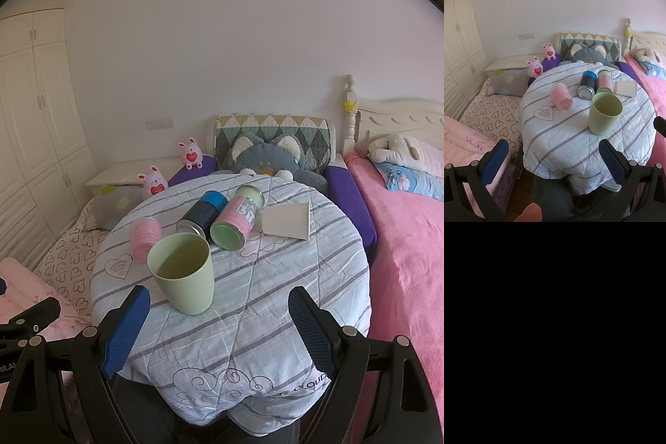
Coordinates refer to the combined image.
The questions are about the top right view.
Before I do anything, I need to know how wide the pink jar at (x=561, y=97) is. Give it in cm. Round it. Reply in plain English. A grasp on the pink jar at (x=561, y=97) requires a jaw opening of about 6 cm.
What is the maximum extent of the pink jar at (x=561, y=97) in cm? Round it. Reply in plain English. The true length of the pink jar at (x=561, y=97), not its pixel size, is 9 cm.
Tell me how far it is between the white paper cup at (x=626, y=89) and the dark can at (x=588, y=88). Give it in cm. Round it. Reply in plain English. The white paper cup at (x=626, y=89) and the dark can at (x=588, y=88) are 16 cm apart.
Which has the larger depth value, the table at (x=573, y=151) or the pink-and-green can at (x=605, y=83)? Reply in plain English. Ranking the table at (x=573, y=151) and the pink-and-green can at (x=605, y=83) by depth, the farther comes out as the pink-and-green can.
